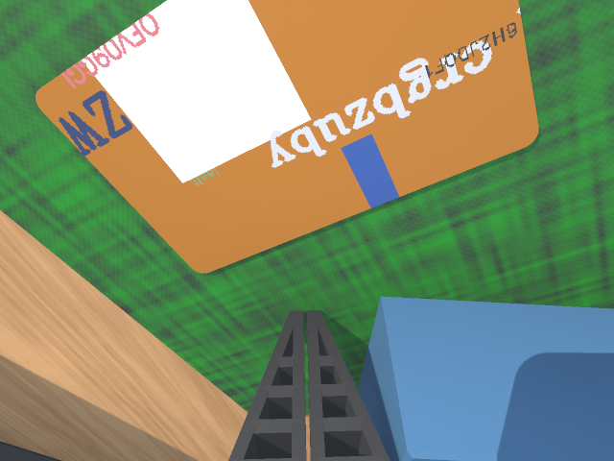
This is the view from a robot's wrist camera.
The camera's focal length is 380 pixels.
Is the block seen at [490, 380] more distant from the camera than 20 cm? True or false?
False.

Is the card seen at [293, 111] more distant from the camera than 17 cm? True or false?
False.

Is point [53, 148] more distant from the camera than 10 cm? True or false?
False.

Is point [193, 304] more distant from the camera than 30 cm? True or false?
False.

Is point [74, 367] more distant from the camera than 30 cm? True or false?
False.

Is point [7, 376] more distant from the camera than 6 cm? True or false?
True.

